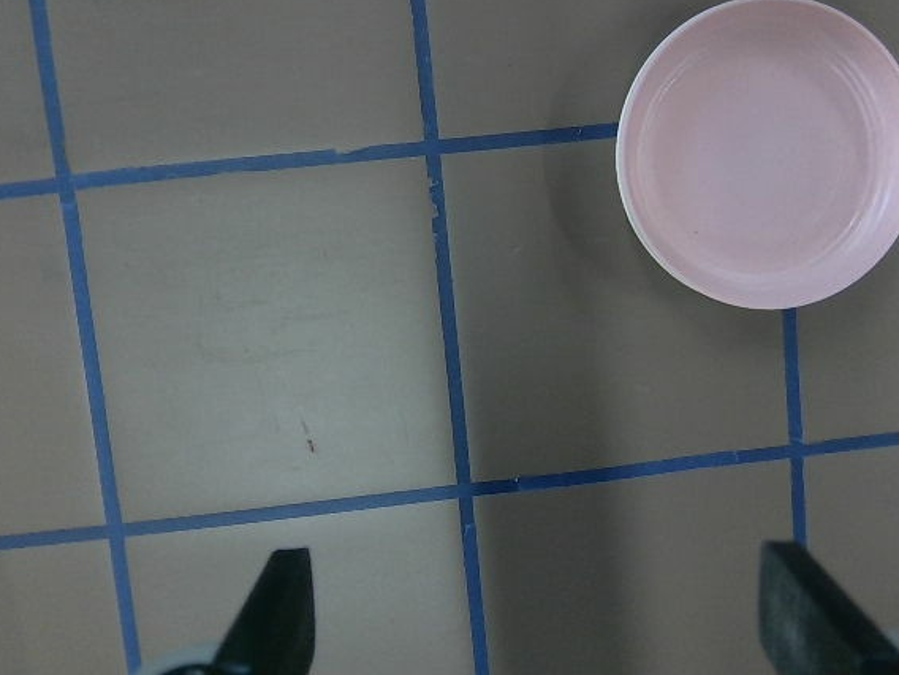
the pink plate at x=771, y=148 lateral offset relative to the gripper ... Right 7 inches.
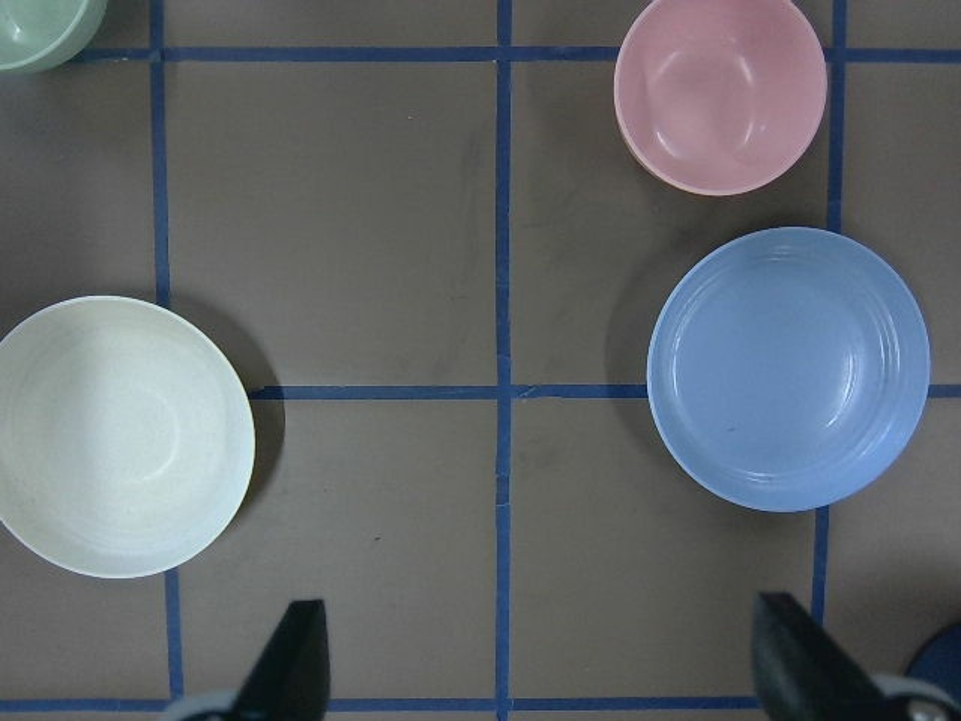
the pink plate at x=718, y=78 lateral offset relative to the gripper ... Right 6 inches.
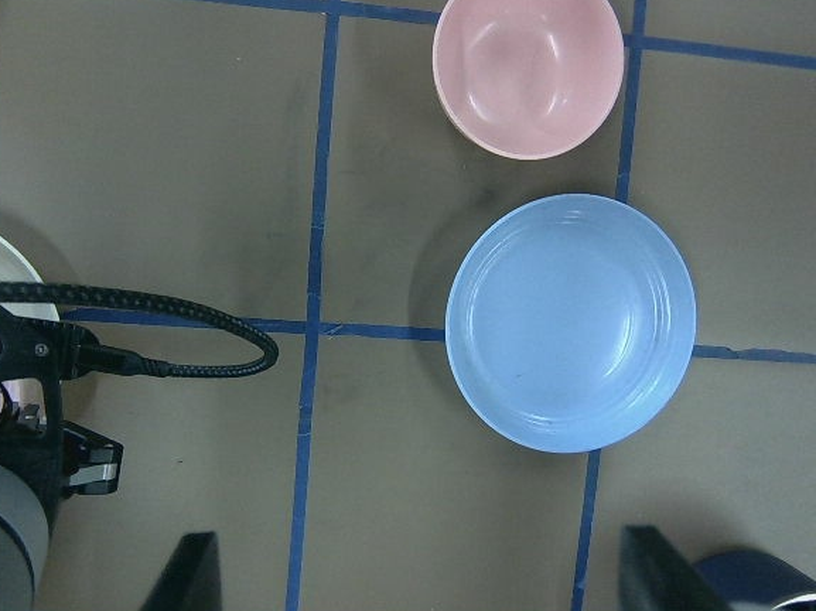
the pink plate at x=528, y=45 lateral offset relative to the gripper ... Right 4 inches.
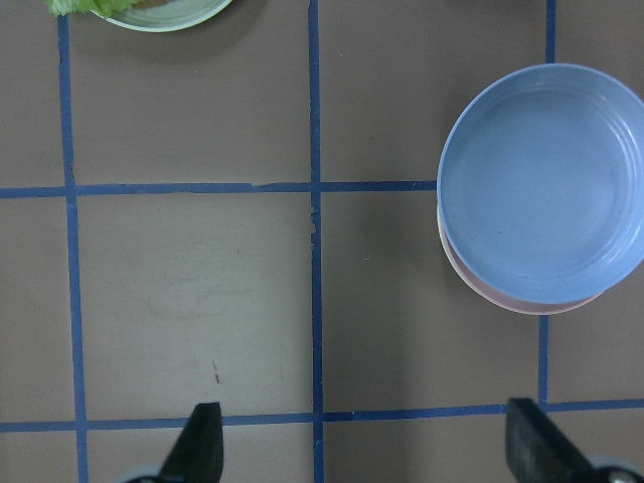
the blue plate at x=541, y=166 lateral offset relative to the gripper ... Right 8 inches.
